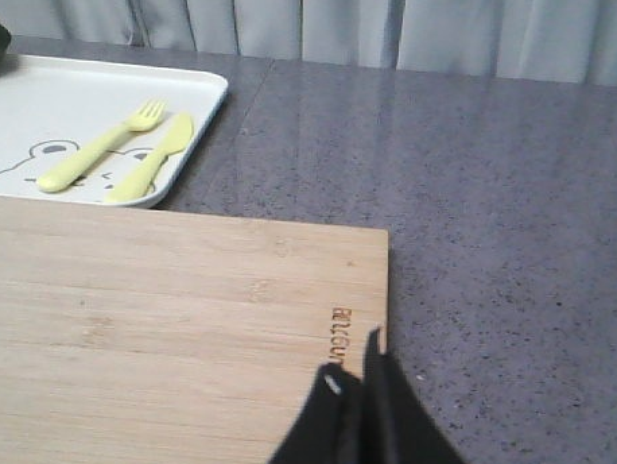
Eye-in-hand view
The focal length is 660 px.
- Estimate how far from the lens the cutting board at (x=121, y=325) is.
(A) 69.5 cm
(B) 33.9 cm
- B
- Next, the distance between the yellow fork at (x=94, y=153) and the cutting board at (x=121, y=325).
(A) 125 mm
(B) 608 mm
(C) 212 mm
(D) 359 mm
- C
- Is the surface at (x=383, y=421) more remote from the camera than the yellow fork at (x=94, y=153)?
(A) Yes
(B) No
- B
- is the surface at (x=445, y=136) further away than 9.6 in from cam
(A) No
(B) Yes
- B
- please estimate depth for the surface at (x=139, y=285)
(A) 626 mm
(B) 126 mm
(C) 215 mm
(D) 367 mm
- D
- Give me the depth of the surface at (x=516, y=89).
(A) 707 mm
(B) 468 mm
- A
